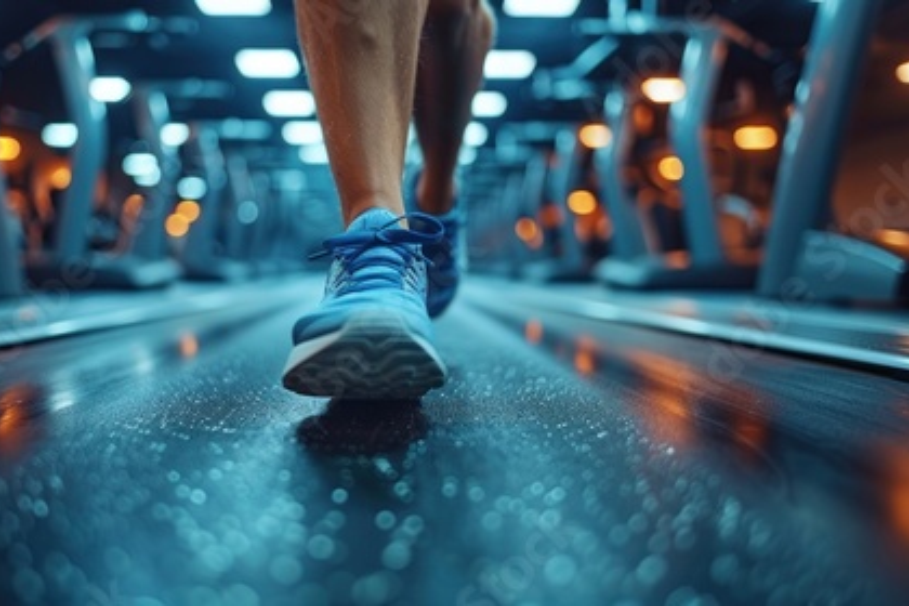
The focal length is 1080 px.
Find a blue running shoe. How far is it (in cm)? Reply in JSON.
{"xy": [371, 317], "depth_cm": 73.7}
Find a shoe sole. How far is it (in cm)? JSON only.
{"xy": [366, 362], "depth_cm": 74.1}
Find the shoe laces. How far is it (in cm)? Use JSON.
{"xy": [384, 239], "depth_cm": 84.6}
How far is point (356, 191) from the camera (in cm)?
90.8
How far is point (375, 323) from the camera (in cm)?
73.2
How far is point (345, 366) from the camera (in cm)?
74.4
